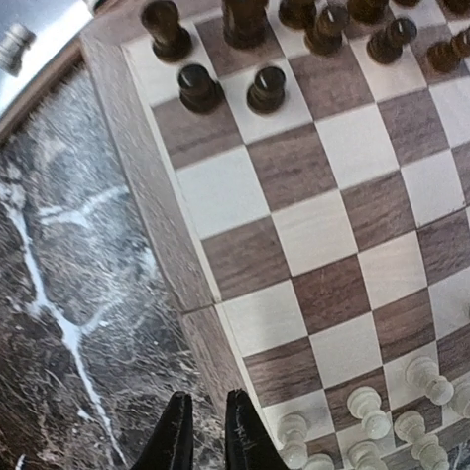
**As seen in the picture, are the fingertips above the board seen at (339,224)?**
No.

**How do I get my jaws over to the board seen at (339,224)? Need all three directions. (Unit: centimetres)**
Expressed in the hand's own frame, the displacement to the board seen at (339,224) is 5.4 cm right, 3.2 cm up and 6.1 cm forward.

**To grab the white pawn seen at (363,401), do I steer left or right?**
From the hand's current position, the white pawn seen at (363,401) is to the right.

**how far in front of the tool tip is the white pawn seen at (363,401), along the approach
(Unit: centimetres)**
Along where the gripper points, the separation between its tips and the white pawn seen at (363,401) is 2.5 cm.

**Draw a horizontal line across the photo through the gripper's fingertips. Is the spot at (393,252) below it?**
No.

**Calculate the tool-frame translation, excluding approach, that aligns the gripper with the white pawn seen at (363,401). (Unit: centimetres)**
To line the gripper up with the white pawn seen at (363,401) in its own frame, it should move 7.2 cm right and 4.1 cm down.

